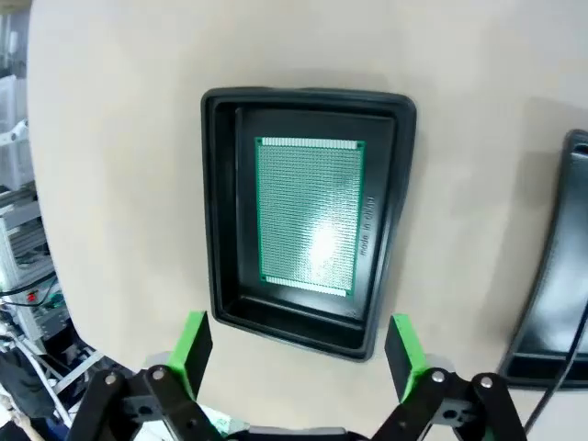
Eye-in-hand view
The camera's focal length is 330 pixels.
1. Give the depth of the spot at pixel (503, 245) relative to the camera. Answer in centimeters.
I'd estimate 19.6 cm.
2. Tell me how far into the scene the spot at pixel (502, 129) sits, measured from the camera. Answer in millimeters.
Approximately 171 mm.
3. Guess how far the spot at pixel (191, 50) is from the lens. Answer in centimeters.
I'd estimate 23.0 cm.
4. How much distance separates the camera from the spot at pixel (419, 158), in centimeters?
20.0 cm, roughly.
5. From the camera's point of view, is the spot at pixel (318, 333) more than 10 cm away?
yes
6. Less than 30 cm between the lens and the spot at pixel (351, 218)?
yes
